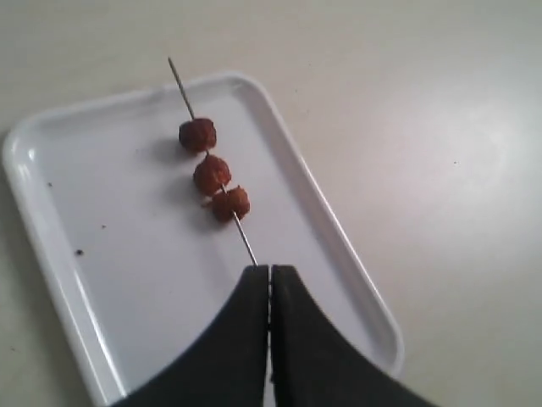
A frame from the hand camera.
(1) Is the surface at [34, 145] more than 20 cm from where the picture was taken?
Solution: yes
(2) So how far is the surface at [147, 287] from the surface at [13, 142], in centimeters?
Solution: 12.6 cm
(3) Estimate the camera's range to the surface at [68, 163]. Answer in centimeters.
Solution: 27.9 cm
